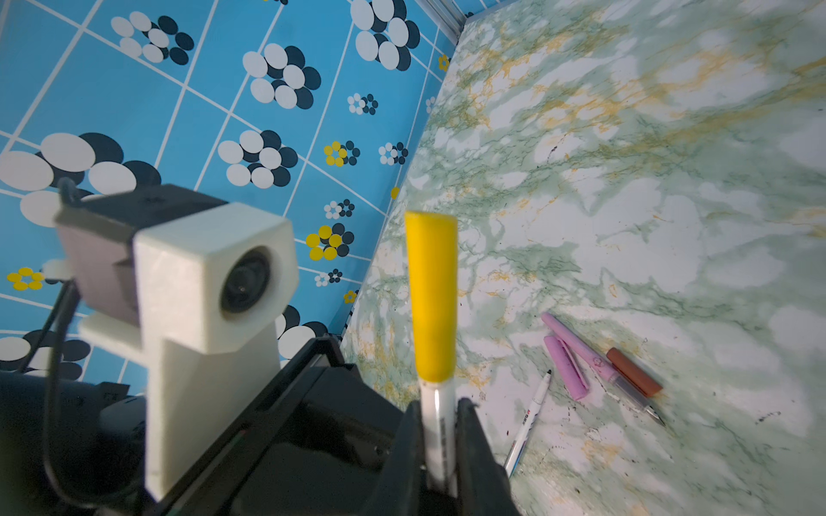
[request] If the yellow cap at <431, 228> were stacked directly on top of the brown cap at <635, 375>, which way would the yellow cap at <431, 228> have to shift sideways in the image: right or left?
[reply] Right
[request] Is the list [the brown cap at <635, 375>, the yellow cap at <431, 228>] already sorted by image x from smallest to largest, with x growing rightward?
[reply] No
